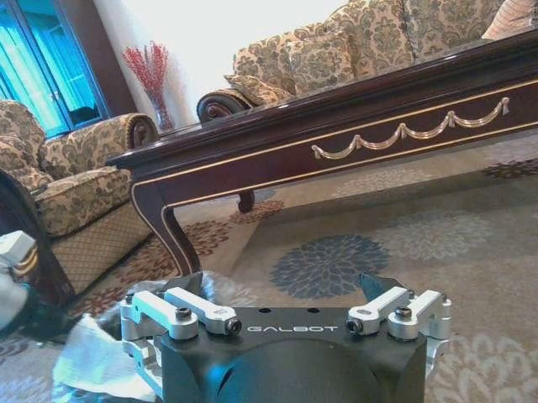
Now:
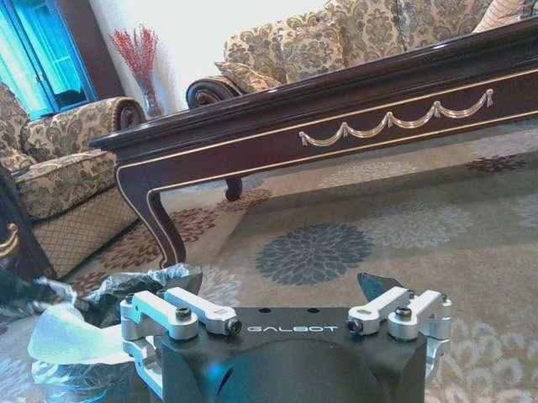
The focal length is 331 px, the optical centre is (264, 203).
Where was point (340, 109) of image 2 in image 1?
[353, 122]
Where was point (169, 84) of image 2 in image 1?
[180, 97]
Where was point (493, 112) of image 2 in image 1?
[510, 120]
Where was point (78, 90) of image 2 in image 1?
[92, 106]
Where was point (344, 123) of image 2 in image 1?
[356, 136]
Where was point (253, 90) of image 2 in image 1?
[263, 102]
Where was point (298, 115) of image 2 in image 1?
[309, 129]
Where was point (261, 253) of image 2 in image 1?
[276, 267]
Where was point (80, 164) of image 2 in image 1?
[95, 181]
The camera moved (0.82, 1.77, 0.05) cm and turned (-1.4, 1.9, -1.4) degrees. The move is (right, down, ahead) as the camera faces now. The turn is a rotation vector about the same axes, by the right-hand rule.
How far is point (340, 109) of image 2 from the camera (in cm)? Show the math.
Same point in image 1: (353, 122)
Lens distortion: small
With the camera's turn undone = (353, 122) rotated by (1.4, -1.9, 1.4) degrees = (344, 116)
Shift in y = 116 - 109 = 7 px, too small to triangulate
Depth ≈ 82.9 cm
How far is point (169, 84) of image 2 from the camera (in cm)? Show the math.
Same point in image 1: (180, 97)
Lens distortion: small
With the camera's turn undone = (180, 97) rotated by (1.4, -1.9, 1.4) degrees = (170, 85)
Shift in x = 170 - 169 = 1 px, too small to triangulate
Depth ≈ 302.1 cm
